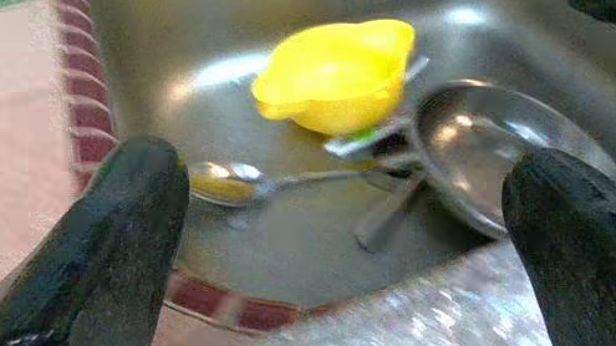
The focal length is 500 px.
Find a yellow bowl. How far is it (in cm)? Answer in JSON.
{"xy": [334, 77], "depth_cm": 38.2}
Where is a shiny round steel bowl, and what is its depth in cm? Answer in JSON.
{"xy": [472, 130], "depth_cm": 37.9}
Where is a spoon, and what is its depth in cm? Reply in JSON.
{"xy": [234, 183], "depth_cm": 34.9}
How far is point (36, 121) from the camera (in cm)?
19.7
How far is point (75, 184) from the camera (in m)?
0.174
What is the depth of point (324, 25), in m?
0.458
